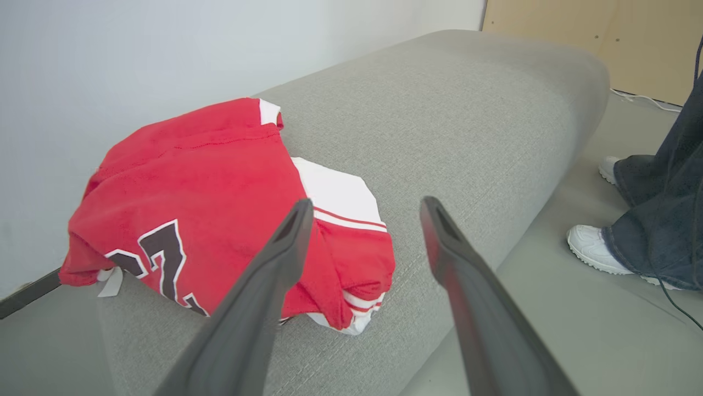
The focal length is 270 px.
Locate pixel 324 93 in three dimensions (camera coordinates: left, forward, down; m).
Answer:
(0.046, 0.460, -0.174)

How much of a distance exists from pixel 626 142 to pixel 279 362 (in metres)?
1.204

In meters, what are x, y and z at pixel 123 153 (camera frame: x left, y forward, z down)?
(0.235, 0.272, -0.044)

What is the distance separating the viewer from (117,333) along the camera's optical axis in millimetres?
216

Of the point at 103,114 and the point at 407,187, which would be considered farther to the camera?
the point at 103,114

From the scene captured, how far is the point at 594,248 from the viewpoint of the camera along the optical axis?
1.875 feet

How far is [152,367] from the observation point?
192 millimetres

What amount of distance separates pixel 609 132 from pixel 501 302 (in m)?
1.214

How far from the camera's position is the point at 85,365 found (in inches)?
18.75

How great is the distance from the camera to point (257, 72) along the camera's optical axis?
0.755 m

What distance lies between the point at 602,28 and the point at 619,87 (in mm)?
248

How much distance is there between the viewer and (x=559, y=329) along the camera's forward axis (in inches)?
19.19

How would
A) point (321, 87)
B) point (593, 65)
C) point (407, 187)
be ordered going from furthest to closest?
point (593, 65) → point (321, 87) → point (407, 187)

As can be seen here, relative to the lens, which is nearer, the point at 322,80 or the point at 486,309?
the point at 486,309

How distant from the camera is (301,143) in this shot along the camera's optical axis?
1.180 ft

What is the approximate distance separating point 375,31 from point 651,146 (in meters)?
0.977

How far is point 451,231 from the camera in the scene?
0.302 ft

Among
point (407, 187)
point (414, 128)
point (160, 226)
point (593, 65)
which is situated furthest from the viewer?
point (593, 65)

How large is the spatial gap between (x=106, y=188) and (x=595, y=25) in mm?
1575

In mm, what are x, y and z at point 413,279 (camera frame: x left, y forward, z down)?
(-53, 236, 72)

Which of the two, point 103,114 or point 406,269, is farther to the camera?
point 103,114

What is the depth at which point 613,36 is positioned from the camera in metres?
1.012

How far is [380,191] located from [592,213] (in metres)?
0.673
